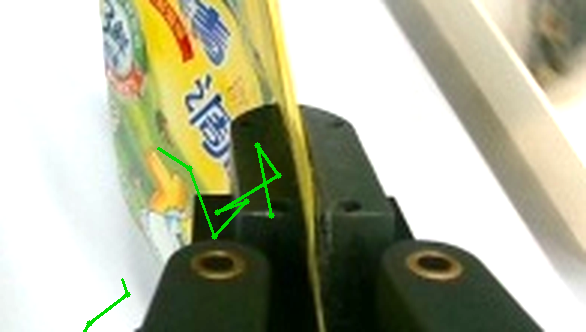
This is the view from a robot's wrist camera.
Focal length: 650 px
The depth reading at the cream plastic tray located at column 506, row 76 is 29.3 cm.
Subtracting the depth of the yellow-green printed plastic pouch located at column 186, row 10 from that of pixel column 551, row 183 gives 16.6 cm.
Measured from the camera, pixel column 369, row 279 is 8.3 cm away.
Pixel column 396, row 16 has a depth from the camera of 33.6 cm.
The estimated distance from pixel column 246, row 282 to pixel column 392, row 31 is 28.1 cm.
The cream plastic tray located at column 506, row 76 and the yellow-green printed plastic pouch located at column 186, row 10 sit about 19.2 cm from each other.
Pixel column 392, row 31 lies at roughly 33.4 cm from the camera.
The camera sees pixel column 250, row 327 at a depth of 6.4 cm.
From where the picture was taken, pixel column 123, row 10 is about 17.3 cm away.
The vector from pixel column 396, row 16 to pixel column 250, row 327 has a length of 29.3 cm.
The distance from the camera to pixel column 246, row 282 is 7.0 cm.
